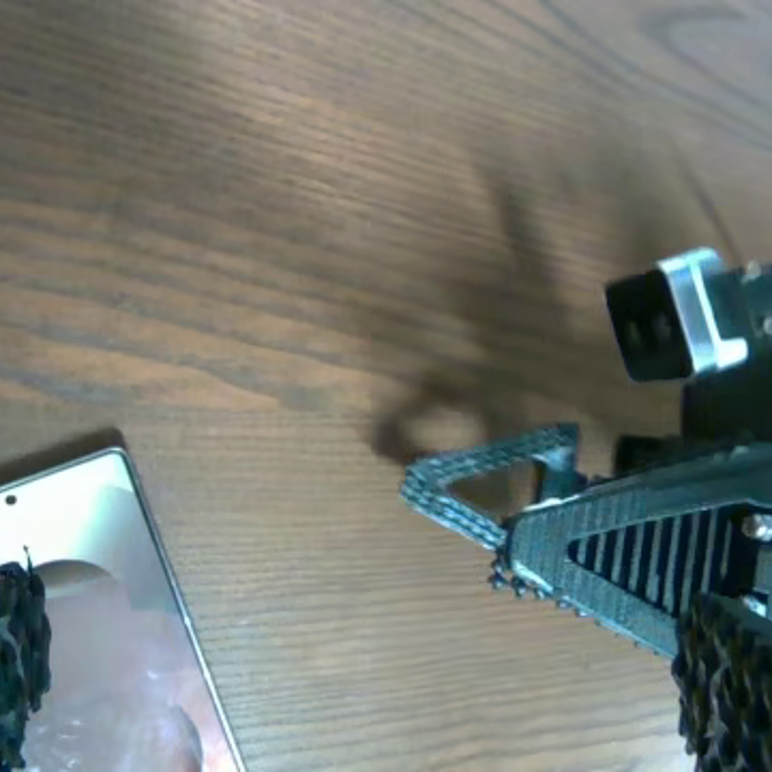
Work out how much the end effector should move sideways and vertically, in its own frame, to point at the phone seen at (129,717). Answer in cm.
Move 8.4 cm to the left and 13.5 cm down.

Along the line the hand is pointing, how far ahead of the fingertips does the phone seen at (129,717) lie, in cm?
The phone seen at (129,717): 9.3 cm.

